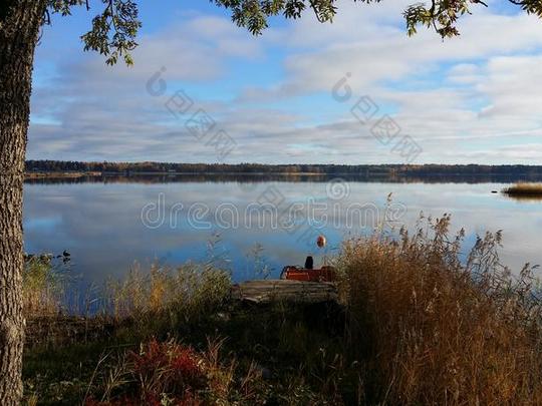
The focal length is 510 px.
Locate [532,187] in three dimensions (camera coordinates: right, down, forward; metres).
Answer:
(32.19, -1.85, 61.84)

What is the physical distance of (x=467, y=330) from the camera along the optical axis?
512 centimetres

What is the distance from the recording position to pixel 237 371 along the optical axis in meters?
5.01

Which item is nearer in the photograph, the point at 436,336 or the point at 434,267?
the point at 436,336

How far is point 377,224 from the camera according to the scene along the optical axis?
9.51 meters

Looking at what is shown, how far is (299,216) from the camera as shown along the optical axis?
32.6 meters

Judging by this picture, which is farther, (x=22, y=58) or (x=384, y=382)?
(x=384, y=382)

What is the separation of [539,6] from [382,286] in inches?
133

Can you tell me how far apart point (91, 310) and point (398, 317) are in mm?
7316

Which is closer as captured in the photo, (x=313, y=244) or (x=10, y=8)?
(x=10, y=8)

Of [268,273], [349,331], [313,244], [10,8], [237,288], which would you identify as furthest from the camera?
[313,244]

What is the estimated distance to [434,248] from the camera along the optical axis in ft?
21.0

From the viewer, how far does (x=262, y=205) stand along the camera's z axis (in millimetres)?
44739

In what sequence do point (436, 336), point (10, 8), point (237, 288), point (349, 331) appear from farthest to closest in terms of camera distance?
point (237, 288) → point (349, 331) → point (436, 336) → point (10, 8)

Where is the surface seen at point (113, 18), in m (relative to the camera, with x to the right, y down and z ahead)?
(-2.06, -2.43, 6.71)

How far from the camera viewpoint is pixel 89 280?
614 inches

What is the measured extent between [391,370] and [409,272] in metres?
1.47

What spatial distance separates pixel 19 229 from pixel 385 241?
6.09 m

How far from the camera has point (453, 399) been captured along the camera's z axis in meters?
4.32

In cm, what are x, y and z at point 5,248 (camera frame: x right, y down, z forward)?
(-194, 33, 374)

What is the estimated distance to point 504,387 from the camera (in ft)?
13.5

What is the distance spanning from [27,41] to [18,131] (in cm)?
68

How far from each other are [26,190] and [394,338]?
243 feet
